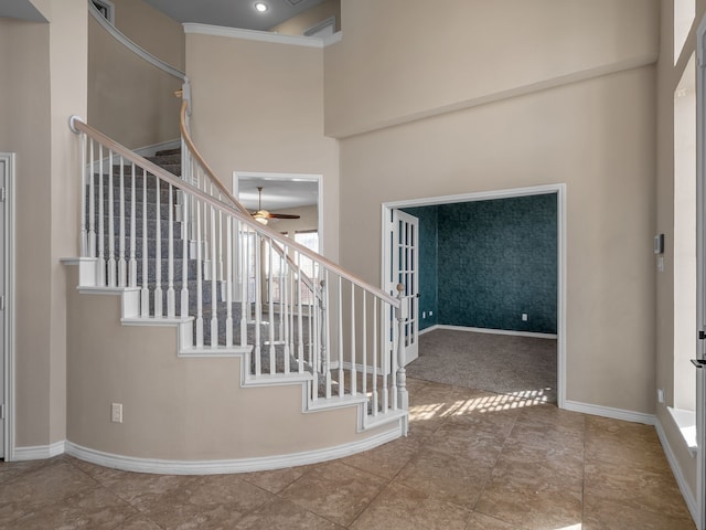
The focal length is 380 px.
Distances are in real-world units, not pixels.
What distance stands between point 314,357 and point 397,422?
2.98 feet

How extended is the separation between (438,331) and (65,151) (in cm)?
633

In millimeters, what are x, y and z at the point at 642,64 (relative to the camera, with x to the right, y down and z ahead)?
(2299, -1590, 3012)

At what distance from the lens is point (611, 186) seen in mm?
3156

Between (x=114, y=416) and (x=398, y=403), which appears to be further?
(x=398, y=403)

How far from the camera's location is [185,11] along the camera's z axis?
606 centimetres

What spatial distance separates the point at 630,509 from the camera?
2.00m

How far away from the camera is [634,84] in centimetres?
306

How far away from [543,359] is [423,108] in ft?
12.0

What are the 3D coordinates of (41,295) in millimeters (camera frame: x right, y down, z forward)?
(-2071, 202, 2521)

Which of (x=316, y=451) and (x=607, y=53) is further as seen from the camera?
(x=607, y=53)

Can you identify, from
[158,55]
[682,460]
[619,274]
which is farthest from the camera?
[158,55]

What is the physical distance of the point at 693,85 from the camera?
2330 millimetres

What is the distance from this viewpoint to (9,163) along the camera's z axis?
2.50 meters

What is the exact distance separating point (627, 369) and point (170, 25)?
753cm

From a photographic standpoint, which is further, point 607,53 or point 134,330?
point 607,53

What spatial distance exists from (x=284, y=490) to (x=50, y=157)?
103 inches

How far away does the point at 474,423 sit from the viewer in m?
3.09

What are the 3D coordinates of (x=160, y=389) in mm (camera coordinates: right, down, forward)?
(-1186, 765, 2338)

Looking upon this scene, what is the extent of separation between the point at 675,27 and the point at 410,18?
238cm

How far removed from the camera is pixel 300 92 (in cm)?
459

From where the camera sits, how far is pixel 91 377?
8.15 feet

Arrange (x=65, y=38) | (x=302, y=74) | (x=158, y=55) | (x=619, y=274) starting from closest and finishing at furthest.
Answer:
1. (x=65, y=38)
2. (x=619, y=274)
3. (x=302, y=74)
4. (x=158, y=55)
